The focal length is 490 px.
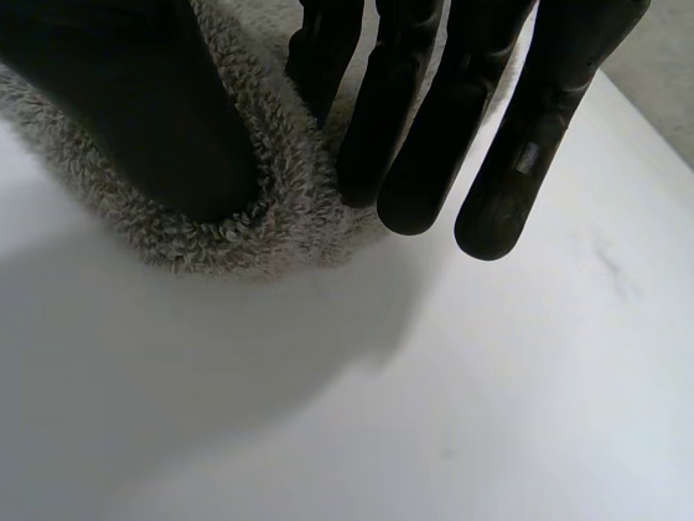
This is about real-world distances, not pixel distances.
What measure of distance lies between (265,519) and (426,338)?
77mm

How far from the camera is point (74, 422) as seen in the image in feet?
0.337

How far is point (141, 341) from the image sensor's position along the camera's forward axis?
11.7cm

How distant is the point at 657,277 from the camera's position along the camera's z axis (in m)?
0.307

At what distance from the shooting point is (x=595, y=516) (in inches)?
6.63

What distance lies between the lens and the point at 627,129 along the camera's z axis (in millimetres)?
484

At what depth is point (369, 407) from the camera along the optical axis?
14.1 cm

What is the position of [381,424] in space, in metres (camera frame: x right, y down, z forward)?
(0.010, 0.047, 0.140)

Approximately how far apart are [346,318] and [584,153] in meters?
0.289

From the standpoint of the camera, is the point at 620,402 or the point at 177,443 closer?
the point at 177,443

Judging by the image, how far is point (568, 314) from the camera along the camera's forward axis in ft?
0.733

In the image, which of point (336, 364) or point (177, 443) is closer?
point (177, 443)

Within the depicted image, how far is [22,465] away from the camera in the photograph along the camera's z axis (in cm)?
9.5

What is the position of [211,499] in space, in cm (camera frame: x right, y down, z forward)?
(-3.1, 5.4, 11.1)

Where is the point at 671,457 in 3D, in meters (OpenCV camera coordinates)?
(0.137, 0.083, 0.209)

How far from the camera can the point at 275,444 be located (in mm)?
123

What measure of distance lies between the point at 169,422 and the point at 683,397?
244 mm

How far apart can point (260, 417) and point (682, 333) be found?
0.266 meters

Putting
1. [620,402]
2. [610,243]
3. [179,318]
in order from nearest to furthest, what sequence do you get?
[179,318], [620,402], [610,243]

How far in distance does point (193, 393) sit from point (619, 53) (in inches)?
24.79

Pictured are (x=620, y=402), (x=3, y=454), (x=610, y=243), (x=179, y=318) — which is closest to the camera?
(x=3, y=454)

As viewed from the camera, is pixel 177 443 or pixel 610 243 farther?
pixel 610 243

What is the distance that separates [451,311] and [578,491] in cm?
7.4
